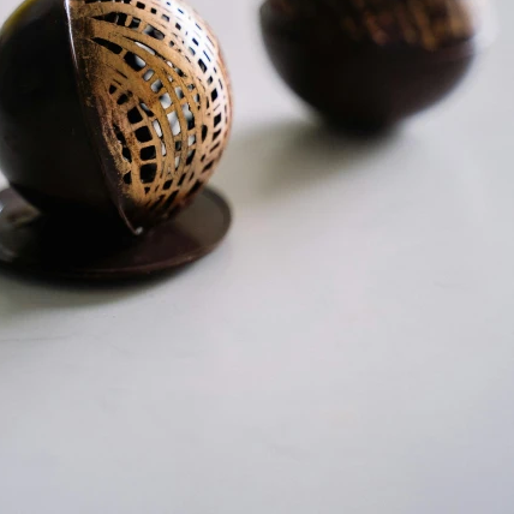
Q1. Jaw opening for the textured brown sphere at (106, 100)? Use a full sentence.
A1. The span of the textured brown sphere at (106, 100) from edge to edge is 4.0 cm.

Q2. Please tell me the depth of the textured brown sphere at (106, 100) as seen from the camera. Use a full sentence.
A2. The depth of the textured brown sphere at (106, 100) is 28.8 cm.

